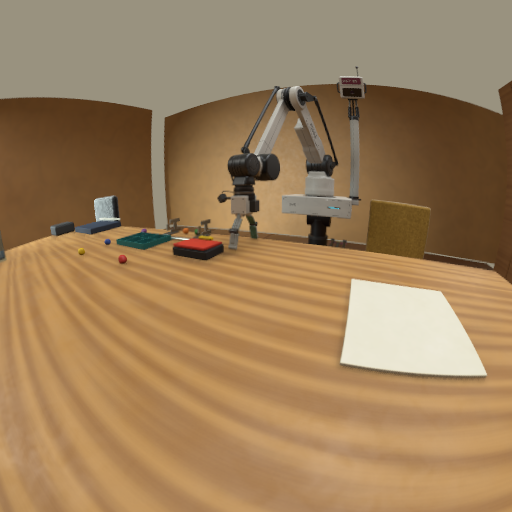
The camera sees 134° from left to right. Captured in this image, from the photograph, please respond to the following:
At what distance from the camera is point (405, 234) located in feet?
4.130

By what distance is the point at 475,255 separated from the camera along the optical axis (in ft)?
8.715

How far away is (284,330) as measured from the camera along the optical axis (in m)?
0.296

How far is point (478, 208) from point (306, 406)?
470.7cm

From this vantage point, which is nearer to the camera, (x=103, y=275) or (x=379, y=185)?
(x=103, y=275)

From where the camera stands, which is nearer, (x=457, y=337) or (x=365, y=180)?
(x=457, y=337)

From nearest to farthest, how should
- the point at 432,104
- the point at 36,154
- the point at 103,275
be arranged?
1. the point at 103,275
2. the point at 36,154
3. the point at 432,104

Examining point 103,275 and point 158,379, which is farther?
point 103,275

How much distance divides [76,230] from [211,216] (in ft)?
12.820

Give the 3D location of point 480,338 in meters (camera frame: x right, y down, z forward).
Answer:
(0.368, 0.135, 0.202)

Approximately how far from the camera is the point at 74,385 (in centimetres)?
16.1

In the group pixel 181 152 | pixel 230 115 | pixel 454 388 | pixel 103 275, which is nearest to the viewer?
pixel 454 388

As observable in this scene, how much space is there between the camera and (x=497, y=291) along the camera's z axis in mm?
318

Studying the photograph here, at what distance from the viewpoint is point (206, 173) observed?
4.651 meters

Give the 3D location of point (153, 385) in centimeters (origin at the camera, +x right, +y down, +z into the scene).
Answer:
(-11.2, 14.2, 19.2)

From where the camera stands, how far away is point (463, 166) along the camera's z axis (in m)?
2.377

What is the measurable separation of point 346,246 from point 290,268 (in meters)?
3.278

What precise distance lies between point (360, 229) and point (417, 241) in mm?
2548

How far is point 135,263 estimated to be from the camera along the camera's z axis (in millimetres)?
557

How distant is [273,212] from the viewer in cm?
426.5

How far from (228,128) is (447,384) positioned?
4949mm

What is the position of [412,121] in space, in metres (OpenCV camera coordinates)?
(2.718, -2.336, 2.594)

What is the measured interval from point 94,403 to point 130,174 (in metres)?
4.978
